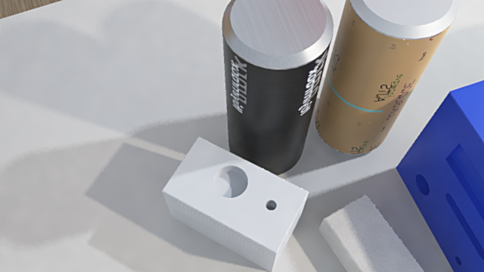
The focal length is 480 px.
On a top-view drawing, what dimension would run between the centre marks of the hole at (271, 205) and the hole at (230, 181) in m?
approximately 0.027 metres

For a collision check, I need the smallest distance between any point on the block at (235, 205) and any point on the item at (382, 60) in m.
approximately 0.055 metres

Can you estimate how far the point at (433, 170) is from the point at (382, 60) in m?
approximately 0.086 metres

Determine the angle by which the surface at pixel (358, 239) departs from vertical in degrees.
approximately 90 degrees

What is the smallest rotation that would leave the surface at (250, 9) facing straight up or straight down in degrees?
approximately 0 degrees

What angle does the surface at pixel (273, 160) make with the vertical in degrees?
approximately 0 degrees

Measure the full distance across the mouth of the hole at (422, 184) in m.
approximately 0.014 metres

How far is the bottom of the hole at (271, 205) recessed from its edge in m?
approximately 0.011 metres

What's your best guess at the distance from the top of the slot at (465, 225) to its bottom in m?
approximately 0.004 metres

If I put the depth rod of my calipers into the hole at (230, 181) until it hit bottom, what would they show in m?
approximately 0.009 metres

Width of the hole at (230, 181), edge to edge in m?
approximately 0.020 metres

